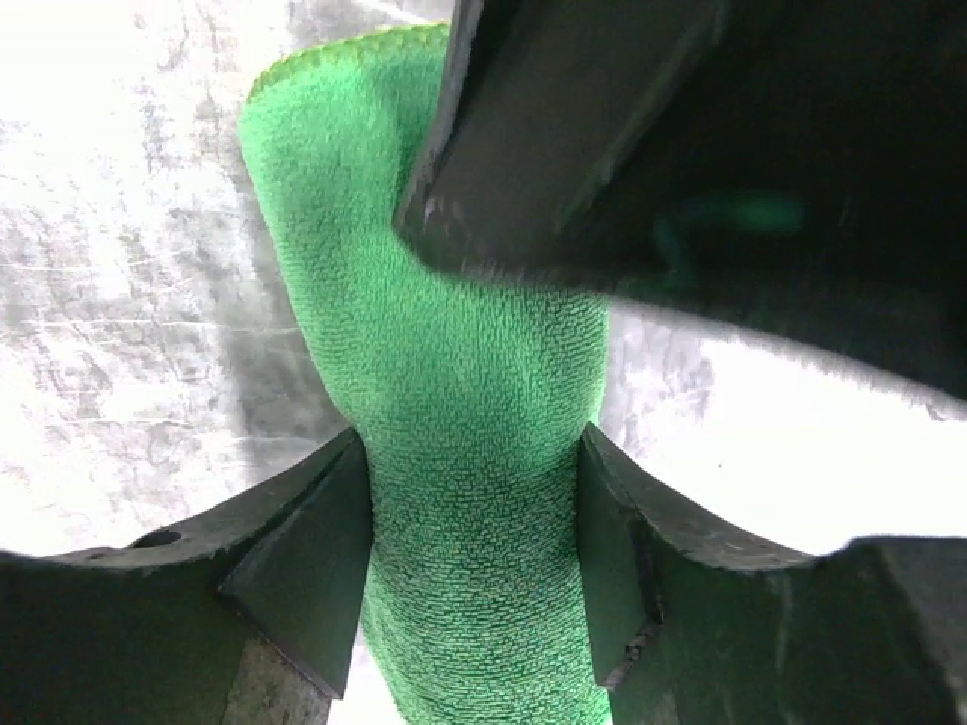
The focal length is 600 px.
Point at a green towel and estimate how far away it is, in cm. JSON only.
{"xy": [469, 385], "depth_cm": 11.4}
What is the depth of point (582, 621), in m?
0.091
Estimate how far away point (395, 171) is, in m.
0.105
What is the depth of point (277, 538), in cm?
8.0
